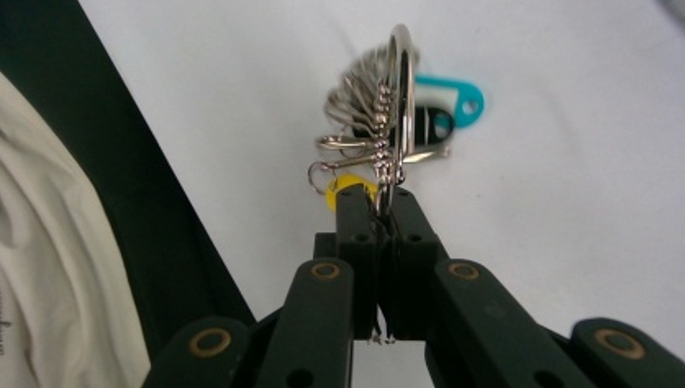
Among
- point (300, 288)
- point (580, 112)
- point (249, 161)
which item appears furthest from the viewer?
point (249, 161)

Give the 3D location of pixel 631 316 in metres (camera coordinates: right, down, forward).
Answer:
(0.137, 0.058, 0.168)

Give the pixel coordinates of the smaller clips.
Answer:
(361,107)

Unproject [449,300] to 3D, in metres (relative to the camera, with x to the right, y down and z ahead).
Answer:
(0.020, 0.020, 0.066)

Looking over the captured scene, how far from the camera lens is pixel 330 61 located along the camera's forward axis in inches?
6.99

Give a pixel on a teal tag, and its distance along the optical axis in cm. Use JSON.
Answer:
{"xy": [458, 99], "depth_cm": 16.8}

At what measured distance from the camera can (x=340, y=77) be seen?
0.178 meters

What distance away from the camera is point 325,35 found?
6.93 inches

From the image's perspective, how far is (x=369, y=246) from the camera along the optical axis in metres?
0.081

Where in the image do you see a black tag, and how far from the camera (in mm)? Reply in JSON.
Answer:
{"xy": [433, 126], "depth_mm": 169}

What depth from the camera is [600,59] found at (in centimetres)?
15.4

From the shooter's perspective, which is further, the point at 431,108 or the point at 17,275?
the point at 17,275

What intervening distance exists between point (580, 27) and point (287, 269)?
18.3 centimetres

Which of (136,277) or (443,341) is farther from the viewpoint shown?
(136,277)

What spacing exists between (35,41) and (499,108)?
36.5cm

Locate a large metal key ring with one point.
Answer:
(400, 103)

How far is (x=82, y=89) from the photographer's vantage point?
29.0 centimetres

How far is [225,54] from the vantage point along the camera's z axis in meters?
0.188

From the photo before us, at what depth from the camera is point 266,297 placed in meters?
0.206

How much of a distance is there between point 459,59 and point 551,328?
0.457ft

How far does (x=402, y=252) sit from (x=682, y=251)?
0.161m
